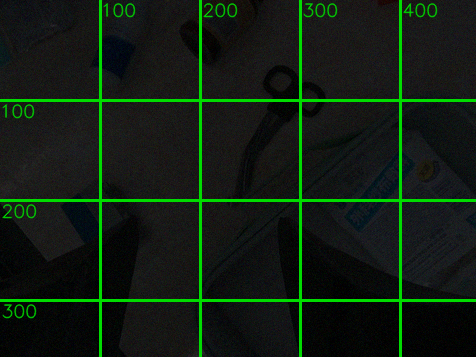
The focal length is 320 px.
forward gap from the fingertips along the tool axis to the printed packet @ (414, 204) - 6.7 cm.
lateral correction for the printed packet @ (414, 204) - Right 16.1 cm.
